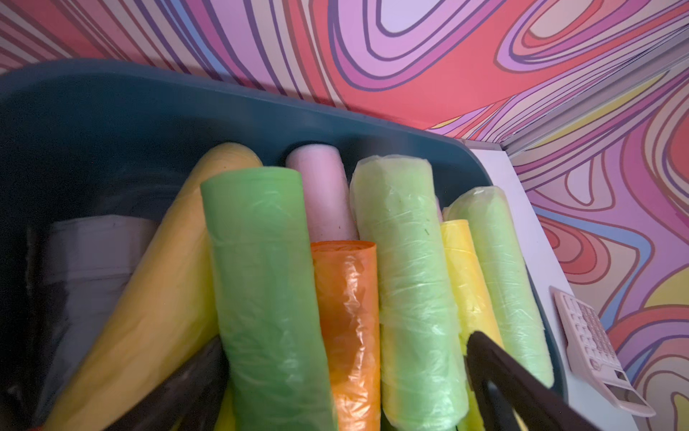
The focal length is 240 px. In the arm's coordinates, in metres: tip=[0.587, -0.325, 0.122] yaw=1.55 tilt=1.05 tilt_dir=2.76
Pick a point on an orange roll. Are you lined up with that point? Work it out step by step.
Orange roll: pixel (345, 267)
Spot straight below the gripper: (331, 348)
Offset right in the image ~ 0.005 m
Offset up in the image ~ 0.033 m
Image right, in the arm's axes = (cos(yaw), sin(yaw)) = (cos(1.55), sin(1.55)) = (0.021, 1.000)
Image up, in the arm's axes = (-sin(yaw), cos(yaw)) = (-1.000, 0.021)
Move = offset right * image right + offset up * image up = 0.005 * (0.021, 1.000) + 0.033 * (-1.000, 0.021) = (-0.033, 0.006) m
Target = tip + move = (0.587, -0.325) + (-0.033, 0.006) = (0.554, -0.319) m
Distance to move = sqrt((-0.033)**2 + 0.006**2) = 0.034 m
Lined up (within 0.02 m)? 0.034 >= 0.02, so no
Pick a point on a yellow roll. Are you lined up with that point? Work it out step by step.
Yellow roll: pixel (161, 324)
Spot straight below the gripper: (331, 348)
Offset right in the image ~ -0.064 m
Offset up in the image ~ 0.007 m
Image right, in the arm's axes = (cos(yaw), sin(yaw)) = (cos(1.55), sin(1.55)) = (0.021, 1.000)
Image up, in the arm's axes = (-sin(yaw), cos(yaw)) = (-1.000, 0.021)
Move = offset right * image right + offset up * image up = -0.064 * (0.021, 1.000) + 0.007 * (-1.000, 0.021) = (-0.008, -0.064) m
Target = tip + move = (0.587, -0.325) + (-0.008, -0.064) = (0.579, -0.389) m
Distance to move = sqrt((-0.008)**2 + (-0.064)**2) = 0.064 m
Lined up (within 0.02 m)? 0.064 >= 0.02, so no
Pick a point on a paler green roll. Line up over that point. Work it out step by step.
Paler green roll: pixel (482, 205)
Spot straight below the gripper: (331, 348)
Offset right in the image ~ 0.139 m
Offset up in the image ~ 0.100 m
Image right, in the arm's axes = (cos(yaw), sin(yaw)) = (cos(1.55), sin(1.55)) = (0.021, 1.000)
Image up, in the arm's axes = (-sin(yaw), cos(yaw)) = (-1.000, 0.021)
Move = offset right * image right + offset up * image up = 0.139 * (0.021, 1.000) + 0.100 * (-1.000, 0.021) = (-0.097, 0.141) m
Target = tip + move = (0.587, -0.325) + (-0.097, 0.141) = (0.490, -0.184) m
Distance to move = sqrt((-0.097)**2 + 0.141**2) = 0.171 m
Already lined up (within 0.02 m)? 0.171 >= 0.02, so no
